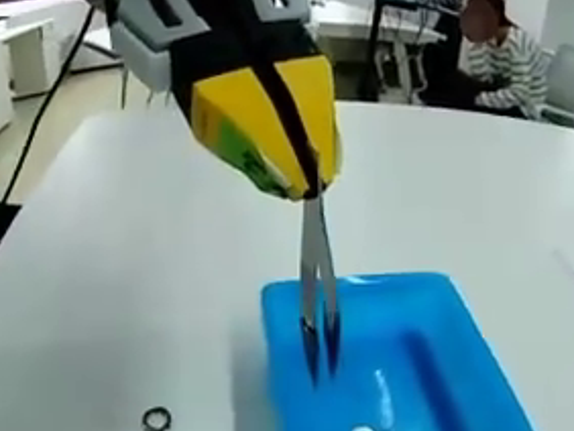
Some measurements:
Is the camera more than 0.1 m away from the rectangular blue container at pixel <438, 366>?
Yes
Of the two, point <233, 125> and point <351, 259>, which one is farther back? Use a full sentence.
Out of point <233, 125> and point <351, 259>, the one further from the camera is point <351, 259>.
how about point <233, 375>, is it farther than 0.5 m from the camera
No
